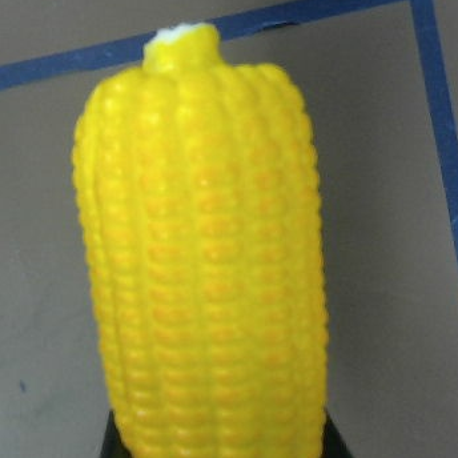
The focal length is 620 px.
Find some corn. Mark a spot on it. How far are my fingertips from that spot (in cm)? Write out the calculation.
Where the fingertips would meet: pixel (217, 444), depth ≈ 16.0 cm
Corn: pixel (193, 156), depth ≈ 11.2 cm
Forward = object depth - fingertip depth = 11.2 - 16.0 = -4.8 cm
Right of the fingertips ≈ -0.8 cm
Down from the fingertips ≈ -7.0 cm
Total distance = √(forward² + right² + down²) = √((-4.8)² + (-0.8)² + (-7.0)²) = 8.5 cm
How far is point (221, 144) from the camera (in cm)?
11.2
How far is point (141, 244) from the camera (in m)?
0.115
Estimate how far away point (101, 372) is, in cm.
27.0
